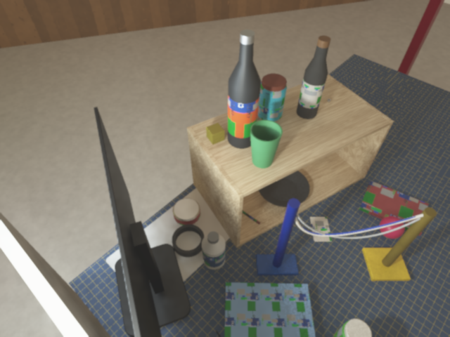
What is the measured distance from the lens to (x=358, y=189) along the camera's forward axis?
3.655ft

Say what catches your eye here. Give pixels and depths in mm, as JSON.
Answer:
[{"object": "jar", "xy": [272, 97], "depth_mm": 873}, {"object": "card", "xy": [321, 227], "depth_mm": 1017}]

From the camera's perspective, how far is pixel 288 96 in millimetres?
1024

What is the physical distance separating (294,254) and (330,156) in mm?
428

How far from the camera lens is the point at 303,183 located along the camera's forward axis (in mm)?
1097

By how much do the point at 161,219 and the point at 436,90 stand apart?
4.374 feet

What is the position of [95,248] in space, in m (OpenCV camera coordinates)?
(-0.753, 0.463, 1.905)

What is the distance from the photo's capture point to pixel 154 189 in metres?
2.18

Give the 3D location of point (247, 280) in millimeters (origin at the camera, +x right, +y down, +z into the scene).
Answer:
(61, 310, 907)

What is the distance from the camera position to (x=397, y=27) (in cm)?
366.1

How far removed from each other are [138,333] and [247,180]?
17.70 inches

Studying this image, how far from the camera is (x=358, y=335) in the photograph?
28.23 inches

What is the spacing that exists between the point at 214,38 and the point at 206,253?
10.132 feet

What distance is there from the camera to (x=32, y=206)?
82.33 inches

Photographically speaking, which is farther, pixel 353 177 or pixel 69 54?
pixel 69 54

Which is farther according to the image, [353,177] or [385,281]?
[353,177]

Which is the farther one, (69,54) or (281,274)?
(69,54)

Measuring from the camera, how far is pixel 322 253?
0.96m
